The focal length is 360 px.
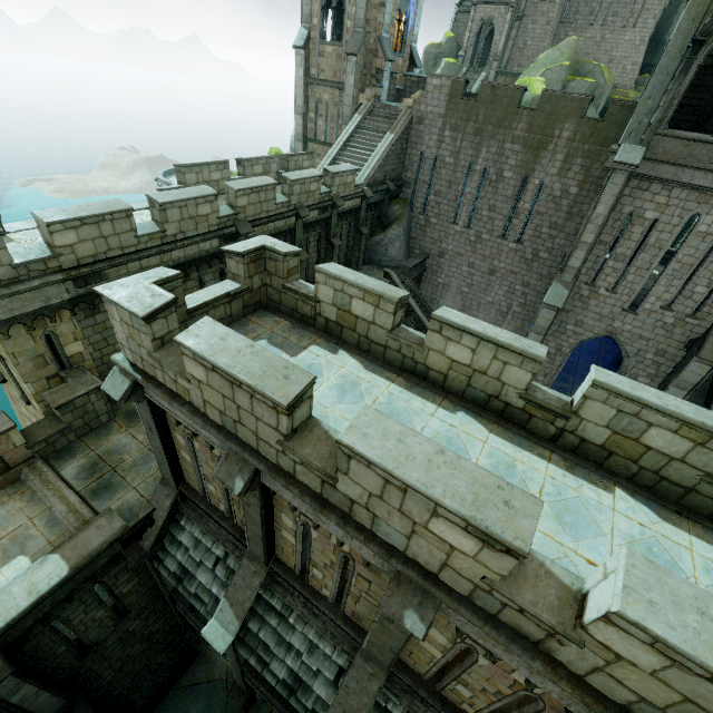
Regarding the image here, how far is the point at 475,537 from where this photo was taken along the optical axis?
375 cm

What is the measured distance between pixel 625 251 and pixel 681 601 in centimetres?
1773

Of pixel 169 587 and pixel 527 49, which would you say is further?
pixel 527 49

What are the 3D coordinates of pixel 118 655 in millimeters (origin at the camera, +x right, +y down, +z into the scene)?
(-7443, 9361, 11156)

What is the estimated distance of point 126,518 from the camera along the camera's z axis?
920 centimetres

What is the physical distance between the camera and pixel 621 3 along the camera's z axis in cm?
3809

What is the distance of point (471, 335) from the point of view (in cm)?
645

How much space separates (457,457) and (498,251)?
21.5 meters

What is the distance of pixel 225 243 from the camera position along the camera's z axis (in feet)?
44.7

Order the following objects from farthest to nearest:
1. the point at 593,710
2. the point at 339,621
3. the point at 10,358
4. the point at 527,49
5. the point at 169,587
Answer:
the point at 527,49 > the point at 169,587 > the point at 10,358 > the point at 339,621 > the point at 593,710

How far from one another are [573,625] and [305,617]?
21.7 ft

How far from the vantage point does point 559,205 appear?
19.8 meters

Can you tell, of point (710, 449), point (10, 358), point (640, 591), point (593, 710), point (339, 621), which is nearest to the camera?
point (640, 591)

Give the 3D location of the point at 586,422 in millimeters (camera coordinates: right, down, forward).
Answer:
(3895, 1122, 6035)

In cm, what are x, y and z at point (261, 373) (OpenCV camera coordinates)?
(-130, 24, 486)

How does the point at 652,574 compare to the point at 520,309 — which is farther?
the point at 520,309

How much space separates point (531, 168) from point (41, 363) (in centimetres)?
2350

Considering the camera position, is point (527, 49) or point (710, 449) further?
point (527, 49)

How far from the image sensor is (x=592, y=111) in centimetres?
3516

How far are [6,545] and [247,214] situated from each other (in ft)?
39.9

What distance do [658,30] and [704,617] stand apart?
68094 mm

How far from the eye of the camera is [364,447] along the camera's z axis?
162 inches

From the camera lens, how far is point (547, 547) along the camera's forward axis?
5.05 meters
